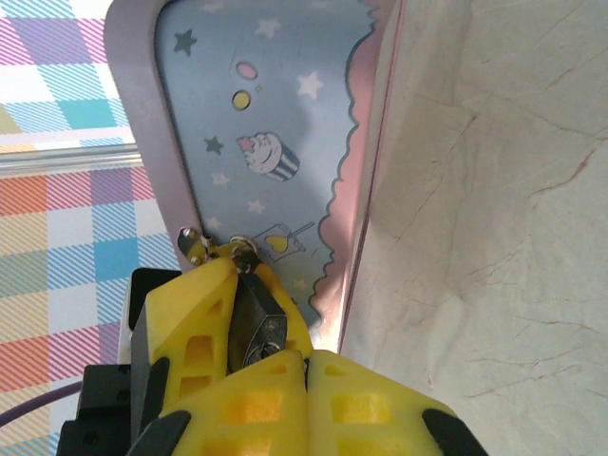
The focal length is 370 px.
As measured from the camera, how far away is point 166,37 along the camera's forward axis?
0.096 meters

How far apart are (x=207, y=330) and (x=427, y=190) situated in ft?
0.474

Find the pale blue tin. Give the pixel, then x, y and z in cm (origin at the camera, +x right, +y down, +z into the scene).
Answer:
(266, 114), at (-0.9, -3.2, 10.4)

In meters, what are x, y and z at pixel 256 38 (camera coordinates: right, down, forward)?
(-0.011, -0.049, 0.095)

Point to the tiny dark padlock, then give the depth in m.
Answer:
(252,318), 0.115 m

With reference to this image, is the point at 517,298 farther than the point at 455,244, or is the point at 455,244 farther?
the point at 455,244

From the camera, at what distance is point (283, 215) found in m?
0.122

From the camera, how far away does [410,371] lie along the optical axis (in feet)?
0.836

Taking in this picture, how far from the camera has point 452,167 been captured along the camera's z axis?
0.186m

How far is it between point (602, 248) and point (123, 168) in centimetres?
90.9

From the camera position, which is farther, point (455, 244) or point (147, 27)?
point (455, 244)

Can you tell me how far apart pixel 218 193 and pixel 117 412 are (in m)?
0.104

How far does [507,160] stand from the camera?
15.4 centimetres

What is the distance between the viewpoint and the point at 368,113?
9.7cm

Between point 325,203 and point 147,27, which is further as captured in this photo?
point 325,203

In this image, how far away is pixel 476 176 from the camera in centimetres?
17.2

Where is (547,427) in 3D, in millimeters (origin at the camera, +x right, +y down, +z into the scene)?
(103, 82, 153)

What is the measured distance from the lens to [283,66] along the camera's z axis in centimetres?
9.7

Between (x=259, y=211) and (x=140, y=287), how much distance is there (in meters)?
0.113
